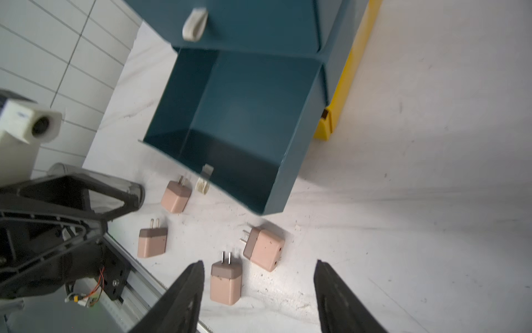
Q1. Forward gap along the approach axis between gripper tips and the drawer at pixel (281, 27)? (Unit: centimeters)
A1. about 7.2cm

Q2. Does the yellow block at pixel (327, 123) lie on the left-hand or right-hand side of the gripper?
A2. right

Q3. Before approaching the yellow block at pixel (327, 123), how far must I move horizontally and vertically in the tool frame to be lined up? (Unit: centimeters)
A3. 8.5cm right; 2.9cm up

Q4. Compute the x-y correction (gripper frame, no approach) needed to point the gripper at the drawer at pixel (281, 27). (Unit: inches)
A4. 0.5in right; 4.2in up

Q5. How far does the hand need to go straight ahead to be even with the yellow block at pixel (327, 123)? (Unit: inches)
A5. about 6.8in

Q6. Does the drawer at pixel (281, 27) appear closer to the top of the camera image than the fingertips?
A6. yes

